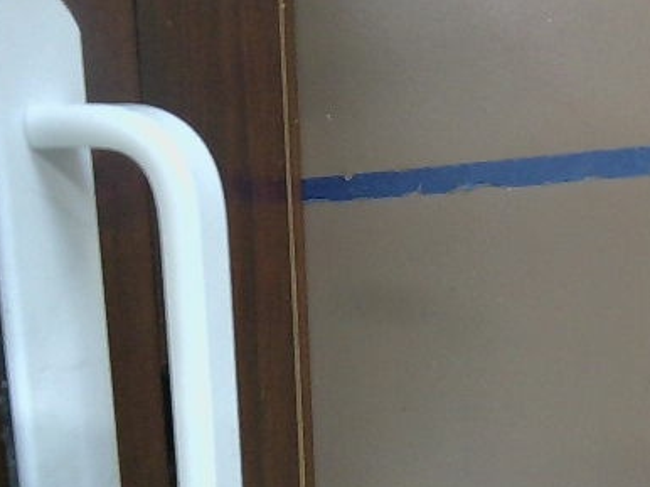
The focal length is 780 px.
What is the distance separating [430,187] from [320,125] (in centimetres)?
4.6

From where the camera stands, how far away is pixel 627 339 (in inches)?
10.63

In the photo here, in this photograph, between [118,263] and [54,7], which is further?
[118,263]

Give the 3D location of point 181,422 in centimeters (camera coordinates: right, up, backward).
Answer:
(-2.5, -3.1, -13.3)

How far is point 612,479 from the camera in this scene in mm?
279

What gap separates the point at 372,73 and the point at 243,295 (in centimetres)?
9.7

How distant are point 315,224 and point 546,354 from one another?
0.313 ft

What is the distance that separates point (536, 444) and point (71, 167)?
0.209 m

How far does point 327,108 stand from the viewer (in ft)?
0.937

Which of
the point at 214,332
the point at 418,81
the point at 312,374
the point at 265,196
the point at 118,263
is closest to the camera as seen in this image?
the point at 214,332

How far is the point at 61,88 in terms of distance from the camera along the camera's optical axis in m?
0.136

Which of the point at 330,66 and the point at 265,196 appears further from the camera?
the point at 330,66

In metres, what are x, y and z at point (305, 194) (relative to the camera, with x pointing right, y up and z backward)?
(-0.007, 0.018, -0.292)

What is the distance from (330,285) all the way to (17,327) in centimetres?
17.4

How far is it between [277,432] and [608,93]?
158mm

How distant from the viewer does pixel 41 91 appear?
13.2cm

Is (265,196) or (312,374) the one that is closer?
(265,196)

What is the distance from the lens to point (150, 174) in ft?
0.415

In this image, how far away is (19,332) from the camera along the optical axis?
0.132 metres

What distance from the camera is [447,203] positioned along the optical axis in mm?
279

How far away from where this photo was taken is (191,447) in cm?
13.3

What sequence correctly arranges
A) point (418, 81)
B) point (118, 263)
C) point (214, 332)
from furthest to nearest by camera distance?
point (418, 81) > point (118, 263) > point (214, 332)

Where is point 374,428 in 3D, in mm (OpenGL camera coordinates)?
(19, -72, -301)
